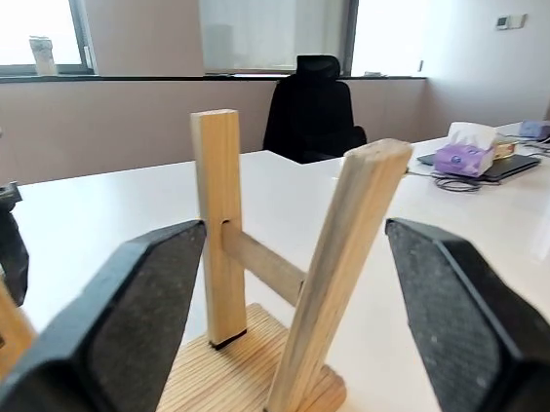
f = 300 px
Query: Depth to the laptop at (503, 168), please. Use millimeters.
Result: 797
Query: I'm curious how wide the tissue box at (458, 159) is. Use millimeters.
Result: 76
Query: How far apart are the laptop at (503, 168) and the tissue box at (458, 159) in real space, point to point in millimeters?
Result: 149
